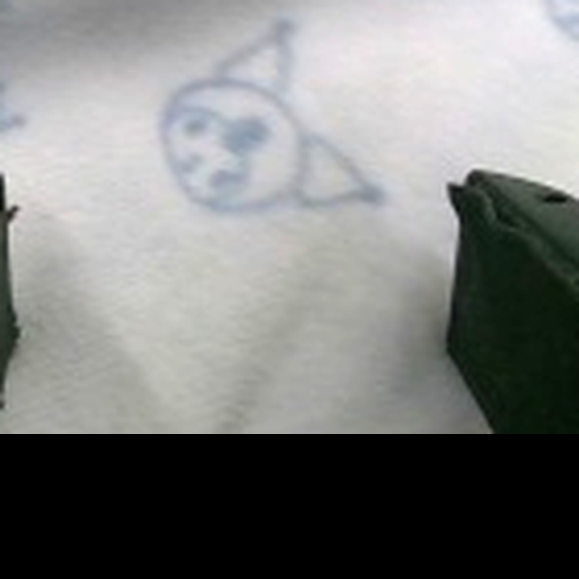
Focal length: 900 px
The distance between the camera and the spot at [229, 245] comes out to 12.0 centimeters.
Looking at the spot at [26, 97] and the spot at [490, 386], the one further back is the spot at [26, 97].
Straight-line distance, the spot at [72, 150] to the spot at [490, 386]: 6.4 centimeters.
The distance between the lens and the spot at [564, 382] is 8.5 centimeters.
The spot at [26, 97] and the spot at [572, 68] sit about 8.9 centimeters from each other.
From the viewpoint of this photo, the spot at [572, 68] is 15.4 centimeters away.
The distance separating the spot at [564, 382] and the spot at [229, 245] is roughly 4.9 centimeters.
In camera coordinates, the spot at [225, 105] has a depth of 13.3 centimeters.
